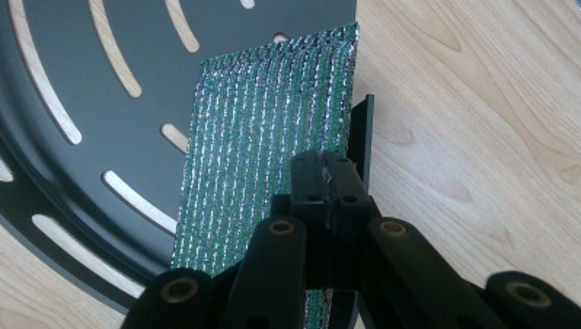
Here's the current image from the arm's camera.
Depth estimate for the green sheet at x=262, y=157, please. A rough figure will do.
6 inches
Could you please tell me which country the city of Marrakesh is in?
Marrakesh is in Morocco.
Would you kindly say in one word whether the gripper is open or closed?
Closed
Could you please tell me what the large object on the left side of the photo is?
It appears to be a dark, rounded tray with elongated slots cut through it.
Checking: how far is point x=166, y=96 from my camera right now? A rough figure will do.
7 inches
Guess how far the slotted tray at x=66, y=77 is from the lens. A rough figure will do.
7 inches
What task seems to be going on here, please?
Handling a shiny green, ribbed item
